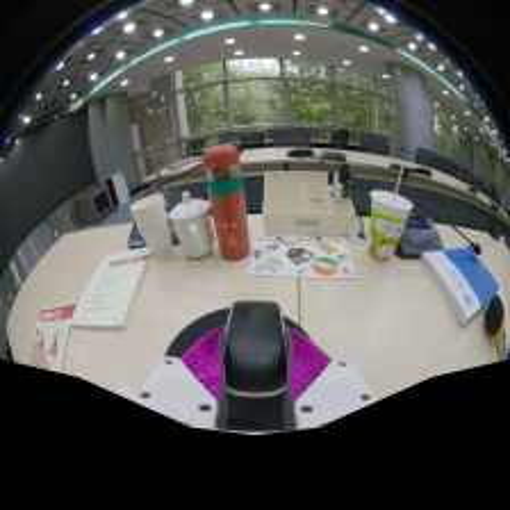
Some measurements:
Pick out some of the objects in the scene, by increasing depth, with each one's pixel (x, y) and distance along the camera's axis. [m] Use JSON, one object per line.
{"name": "white paper cup", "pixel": [390, 212], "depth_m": 0.285}
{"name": "red thermos bottle", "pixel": [221, 165], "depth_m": 0.303}
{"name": "white paper booklet", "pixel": [105, 301], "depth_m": 0.318}
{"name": "white lidded mug", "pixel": [192, 219], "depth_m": 0.364}
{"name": "sticker sheet", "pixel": [328, 258], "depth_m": 0.392}
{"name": "beige storage box", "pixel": [294, 201], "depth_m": 0.472}

